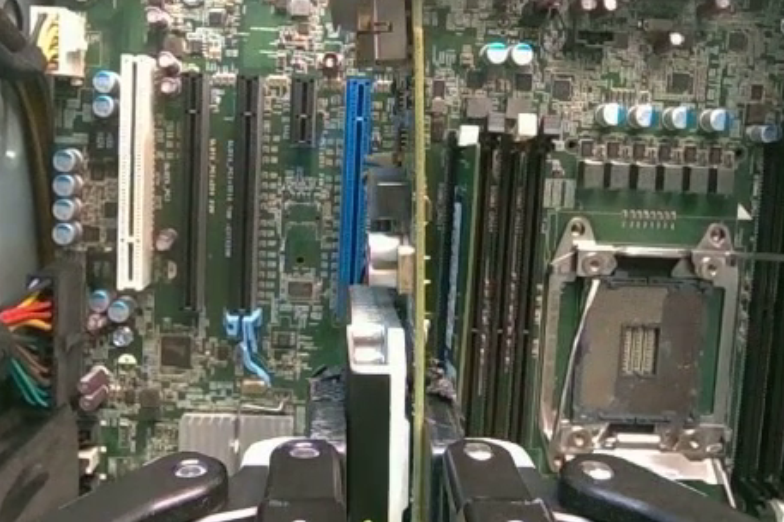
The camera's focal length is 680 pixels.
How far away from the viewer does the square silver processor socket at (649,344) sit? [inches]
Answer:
10.4in.
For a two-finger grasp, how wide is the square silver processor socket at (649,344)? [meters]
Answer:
0.049m.
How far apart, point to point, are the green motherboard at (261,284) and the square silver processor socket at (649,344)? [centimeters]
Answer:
15.4cm.
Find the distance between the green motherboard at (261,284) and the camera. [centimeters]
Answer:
26.2cm.
